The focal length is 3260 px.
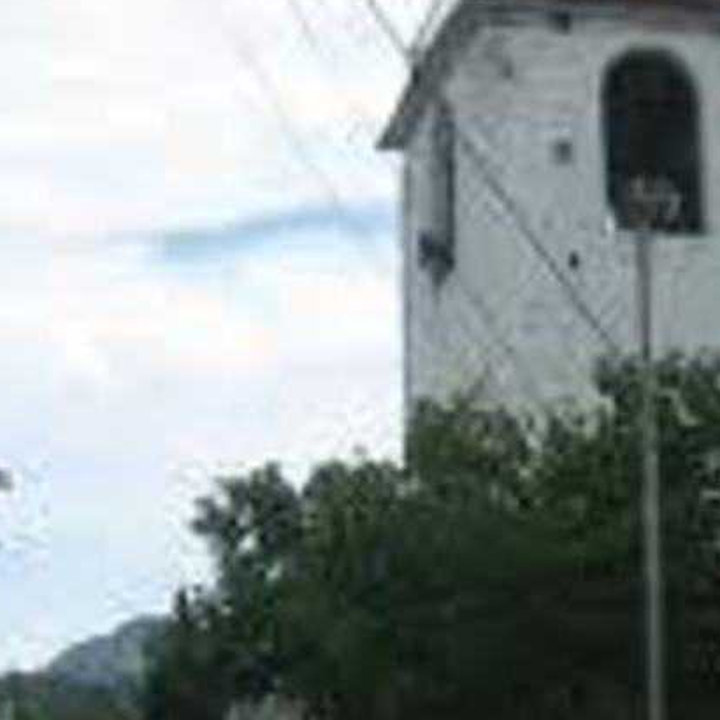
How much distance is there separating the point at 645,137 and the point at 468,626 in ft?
68.7

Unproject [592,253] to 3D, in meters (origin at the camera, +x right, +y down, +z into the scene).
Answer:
(2.85, -1.30, 40.00)

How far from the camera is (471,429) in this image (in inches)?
960

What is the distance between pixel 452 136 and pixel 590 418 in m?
19.0

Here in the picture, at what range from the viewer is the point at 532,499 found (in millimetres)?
22513

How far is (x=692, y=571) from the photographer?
20581 mm

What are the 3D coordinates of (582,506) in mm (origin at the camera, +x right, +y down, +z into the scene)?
(1483, 979, 21743)

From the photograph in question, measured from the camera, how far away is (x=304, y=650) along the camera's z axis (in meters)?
25.9

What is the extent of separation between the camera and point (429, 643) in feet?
73.3

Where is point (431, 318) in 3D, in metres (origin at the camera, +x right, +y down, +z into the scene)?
(0.94, -0.54, 43.10)

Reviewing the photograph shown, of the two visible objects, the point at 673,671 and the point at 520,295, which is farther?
the point at 520,295

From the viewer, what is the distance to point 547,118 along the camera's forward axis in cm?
4047

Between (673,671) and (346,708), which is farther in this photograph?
(346,708)

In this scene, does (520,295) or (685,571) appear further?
(520,295)

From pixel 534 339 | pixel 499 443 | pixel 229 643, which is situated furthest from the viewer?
pixel 534 339

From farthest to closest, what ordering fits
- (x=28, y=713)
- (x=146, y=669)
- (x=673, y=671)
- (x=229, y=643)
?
(x=28, y=713)
(x=146, y=669)
(x=229, y=643)
(x=673, y=671)

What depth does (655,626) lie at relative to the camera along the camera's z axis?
55.1 ft

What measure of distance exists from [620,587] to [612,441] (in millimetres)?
1216

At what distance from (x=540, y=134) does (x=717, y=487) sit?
62.6ft

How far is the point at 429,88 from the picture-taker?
4279 cm

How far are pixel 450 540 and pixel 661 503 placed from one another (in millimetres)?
1849

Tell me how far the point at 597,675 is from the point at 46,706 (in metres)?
47.7

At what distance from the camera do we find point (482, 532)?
21.8 metres
